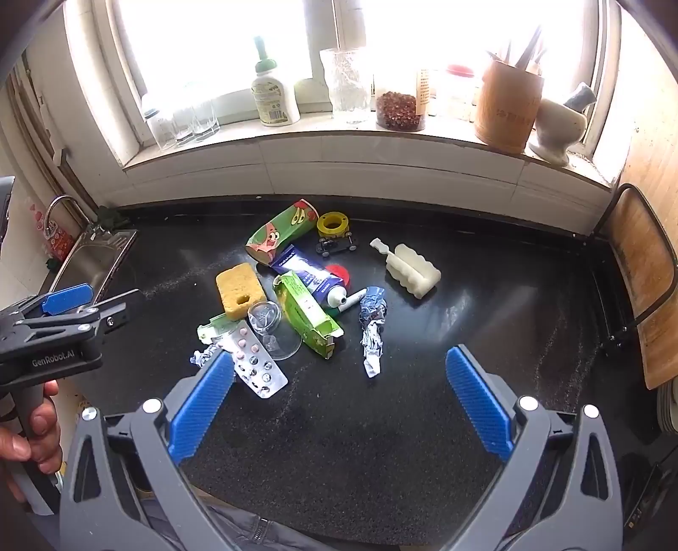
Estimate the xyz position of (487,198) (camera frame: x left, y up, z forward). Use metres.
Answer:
(-0.258, 0.141, 0.392)

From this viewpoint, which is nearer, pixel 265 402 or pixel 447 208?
pixel 265 402

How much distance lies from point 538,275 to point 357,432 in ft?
1.34

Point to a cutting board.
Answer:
[648, 288]

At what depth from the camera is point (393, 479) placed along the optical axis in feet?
0.80

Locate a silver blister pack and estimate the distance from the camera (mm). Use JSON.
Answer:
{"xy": [256, 364], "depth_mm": 338}

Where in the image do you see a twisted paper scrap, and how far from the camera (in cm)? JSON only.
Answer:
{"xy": [372, 326], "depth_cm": 33.3}

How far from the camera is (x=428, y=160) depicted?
0.37 metres

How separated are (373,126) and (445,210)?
194mm

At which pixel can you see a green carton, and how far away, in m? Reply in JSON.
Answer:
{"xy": [307, 315], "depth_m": 0.315}

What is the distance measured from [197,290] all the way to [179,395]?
0.41 metres

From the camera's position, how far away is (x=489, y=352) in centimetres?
32.0

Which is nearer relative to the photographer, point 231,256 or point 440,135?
point 440,135

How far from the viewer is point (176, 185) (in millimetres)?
505

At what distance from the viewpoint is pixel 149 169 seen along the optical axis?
465 millimetres

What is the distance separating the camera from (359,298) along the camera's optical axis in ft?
1.26

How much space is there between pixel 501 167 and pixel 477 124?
7.9 cm

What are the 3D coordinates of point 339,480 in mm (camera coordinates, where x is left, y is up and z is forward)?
(2, -249, 249)

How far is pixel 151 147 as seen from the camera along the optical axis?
1.606ft

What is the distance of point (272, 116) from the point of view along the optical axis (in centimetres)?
37.5

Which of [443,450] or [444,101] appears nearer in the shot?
[443,450]
